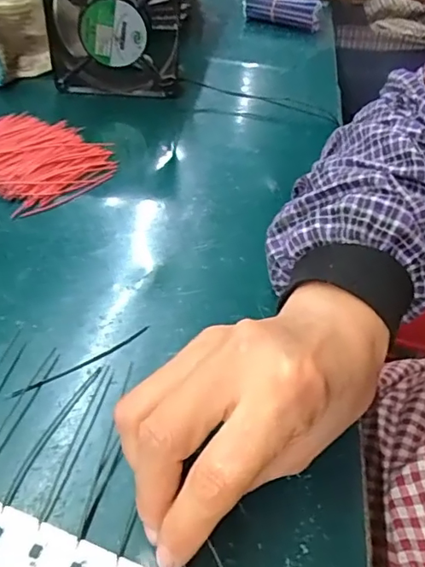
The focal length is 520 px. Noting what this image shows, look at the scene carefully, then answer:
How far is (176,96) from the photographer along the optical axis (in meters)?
0.503

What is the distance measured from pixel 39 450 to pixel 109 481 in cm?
3.7

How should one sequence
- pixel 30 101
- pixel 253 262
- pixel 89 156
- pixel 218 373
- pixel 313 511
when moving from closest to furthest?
pixel 218 373
pixel 313 511
pixel 253 262
pixel 89 156
pixel 30 101

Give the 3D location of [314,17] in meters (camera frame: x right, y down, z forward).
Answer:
(0.134, -0.348, 0.665)

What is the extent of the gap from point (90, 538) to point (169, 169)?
0.287 metres

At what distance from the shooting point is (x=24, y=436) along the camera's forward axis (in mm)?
245

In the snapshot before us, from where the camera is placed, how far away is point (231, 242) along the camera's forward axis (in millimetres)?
357

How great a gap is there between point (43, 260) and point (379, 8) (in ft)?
3.200

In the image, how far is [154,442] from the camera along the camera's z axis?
0.189m

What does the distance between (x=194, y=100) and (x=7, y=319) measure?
0.301m

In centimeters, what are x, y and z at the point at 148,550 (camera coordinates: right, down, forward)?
(-2.6, 10.9, 21.5)

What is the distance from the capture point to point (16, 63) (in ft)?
1.653

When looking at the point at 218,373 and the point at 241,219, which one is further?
the point at 241,219

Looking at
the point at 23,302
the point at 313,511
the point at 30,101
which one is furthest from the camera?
the point at 30,101

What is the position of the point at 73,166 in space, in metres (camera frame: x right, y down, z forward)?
(-0.108, -0.092, 0.397)

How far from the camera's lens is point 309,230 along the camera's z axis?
0.936 feet

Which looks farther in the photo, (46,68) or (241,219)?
(46,68)

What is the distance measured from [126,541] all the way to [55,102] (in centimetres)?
41.7

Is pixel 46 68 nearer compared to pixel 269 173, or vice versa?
pixel 269 173

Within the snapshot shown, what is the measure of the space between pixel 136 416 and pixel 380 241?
0.154 m

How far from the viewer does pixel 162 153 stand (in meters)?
0.442

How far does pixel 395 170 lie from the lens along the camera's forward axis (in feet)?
0.993

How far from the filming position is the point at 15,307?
0.993ft
